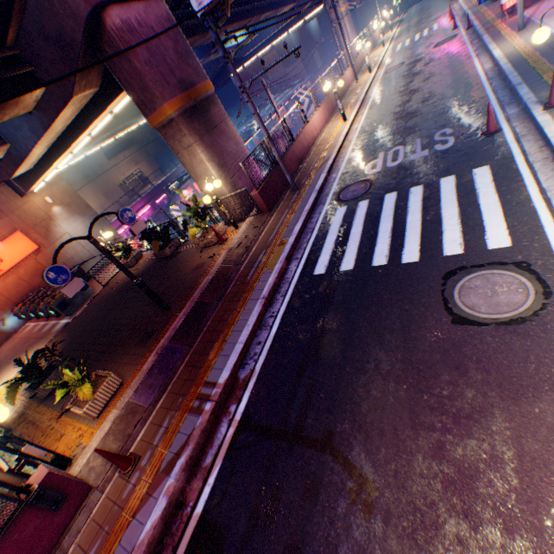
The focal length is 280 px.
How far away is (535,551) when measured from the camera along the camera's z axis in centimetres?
258

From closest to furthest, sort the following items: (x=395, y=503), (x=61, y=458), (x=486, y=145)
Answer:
(x=395, y=503) < (x=61, y=458) < (x=486, y=145)

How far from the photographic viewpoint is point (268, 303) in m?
7.37

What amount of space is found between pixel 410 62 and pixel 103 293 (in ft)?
80.8

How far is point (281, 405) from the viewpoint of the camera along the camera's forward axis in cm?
502

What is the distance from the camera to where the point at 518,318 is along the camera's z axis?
4090 millimetres

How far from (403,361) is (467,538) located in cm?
211

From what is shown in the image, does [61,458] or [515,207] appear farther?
[61,458]

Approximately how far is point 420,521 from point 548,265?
421 centimetres

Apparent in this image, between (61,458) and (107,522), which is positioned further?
(61,458)

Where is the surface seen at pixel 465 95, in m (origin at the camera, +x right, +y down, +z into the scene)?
(7.26, -7.00, 10.69)

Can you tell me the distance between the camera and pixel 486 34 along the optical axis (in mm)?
14273

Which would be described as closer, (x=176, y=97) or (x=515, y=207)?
(x=515, y=207)

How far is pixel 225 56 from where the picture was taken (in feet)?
29.6

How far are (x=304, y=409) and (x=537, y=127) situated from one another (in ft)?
28.9

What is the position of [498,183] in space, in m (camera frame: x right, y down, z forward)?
(5.06, -2.15, 6.34)

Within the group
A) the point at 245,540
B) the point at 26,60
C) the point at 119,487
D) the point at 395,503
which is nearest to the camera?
the point at 395,503

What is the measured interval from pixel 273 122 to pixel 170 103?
4599 cm

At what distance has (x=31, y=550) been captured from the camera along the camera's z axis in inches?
185

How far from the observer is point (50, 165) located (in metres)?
16.1

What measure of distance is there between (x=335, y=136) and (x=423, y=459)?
14979mm

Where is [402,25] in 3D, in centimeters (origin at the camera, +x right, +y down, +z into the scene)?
(1665, -3348, 3688)

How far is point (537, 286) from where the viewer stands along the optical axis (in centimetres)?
427
